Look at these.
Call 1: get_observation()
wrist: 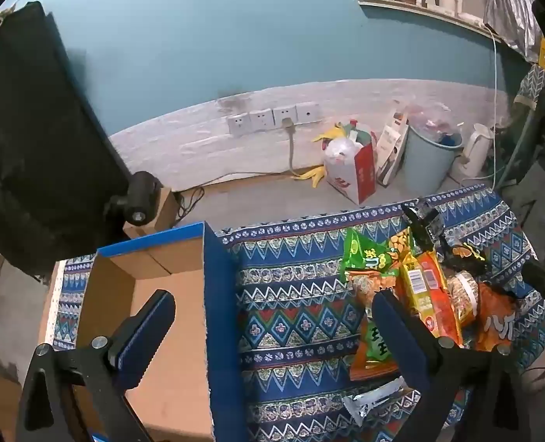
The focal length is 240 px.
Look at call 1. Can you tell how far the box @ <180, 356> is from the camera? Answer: 30.8cm
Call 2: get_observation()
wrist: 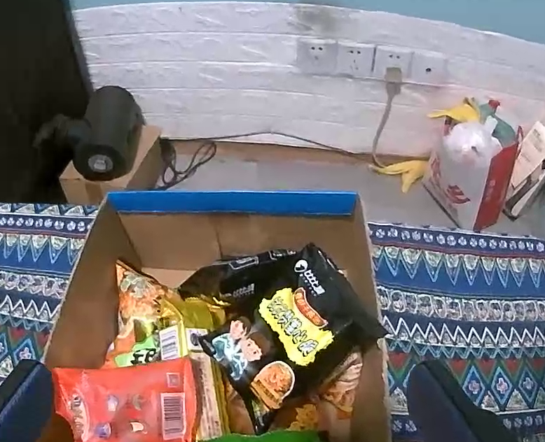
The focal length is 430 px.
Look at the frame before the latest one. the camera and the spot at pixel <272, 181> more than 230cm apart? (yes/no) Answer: No
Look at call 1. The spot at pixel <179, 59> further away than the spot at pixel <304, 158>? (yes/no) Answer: No
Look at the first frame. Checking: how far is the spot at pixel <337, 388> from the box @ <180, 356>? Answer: 23.8cm
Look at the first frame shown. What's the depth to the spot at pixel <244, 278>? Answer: 35.5cm
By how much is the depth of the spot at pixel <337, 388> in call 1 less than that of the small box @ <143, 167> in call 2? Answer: 68.8cm
